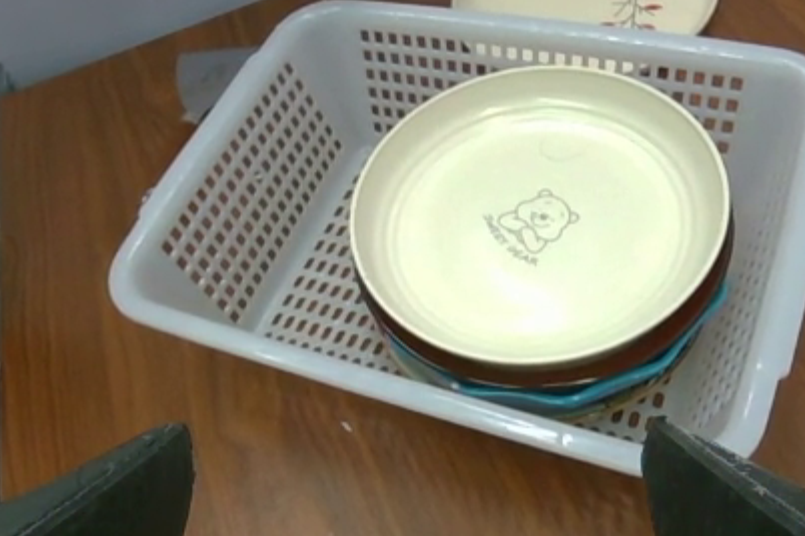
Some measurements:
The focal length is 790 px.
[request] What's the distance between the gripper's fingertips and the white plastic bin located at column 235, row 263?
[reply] 0.38 m
